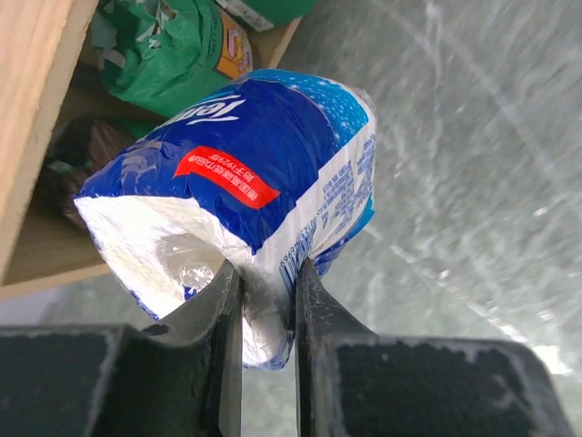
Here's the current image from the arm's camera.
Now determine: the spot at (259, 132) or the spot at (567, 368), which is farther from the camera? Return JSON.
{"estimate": "spot at (567, 368)"}

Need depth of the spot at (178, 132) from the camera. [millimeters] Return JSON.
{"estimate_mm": 131}

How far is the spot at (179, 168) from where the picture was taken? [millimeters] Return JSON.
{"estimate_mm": 119}

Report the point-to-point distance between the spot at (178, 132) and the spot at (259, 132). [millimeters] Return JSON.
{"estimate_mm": 30}

